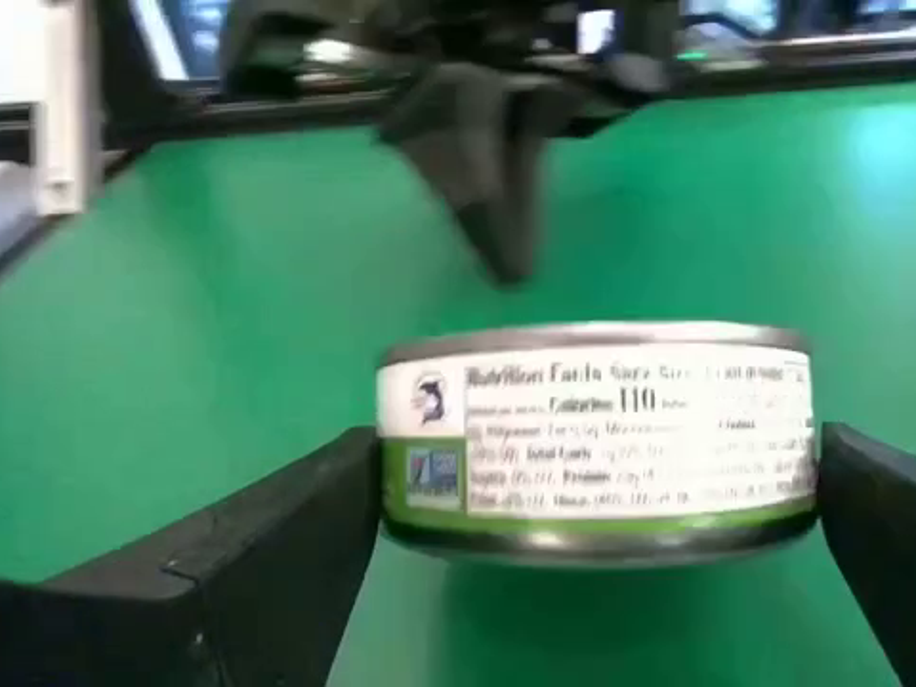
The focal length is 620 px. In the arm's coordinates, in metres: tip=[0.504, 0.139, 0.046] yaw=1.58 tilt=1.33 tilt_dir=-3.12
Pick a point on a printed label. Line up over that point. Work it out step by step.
Printed label: pixel (602, 443)
Spot straight below the gripper: (601, 630)
Gap right in the picture: about -0.001 m
Gap up in the picture: about -0.017 m (measured parallel to the ground, though from here the point appears above the landing spot)
Picture right, in the arm's axes = (cos(yaw), sin(yaw)) = (cos(1.58), sin(1.58)) = (-0.009, 1.000)
Picture up, in the arm's axes = (-sin(yaw), cos(yaw)) = (-1.000, -0.009)
Move = gap right * picture right + gap up * picture up = -0.001 * (-0.009, 1.000) + (-0.017) * (-1.000, -0.009) = (0.017, -0.001) m
New position = tip + move = (0.504, 0.139) + (0.017, -0.001) = (0.521, 0.138) m
Length of the move = sqrt(0.017^2 + (-0.001)^2) = 0.017 m
Lined up to begin with (within 0.02 m)? 0.017 < 0.02, so yes
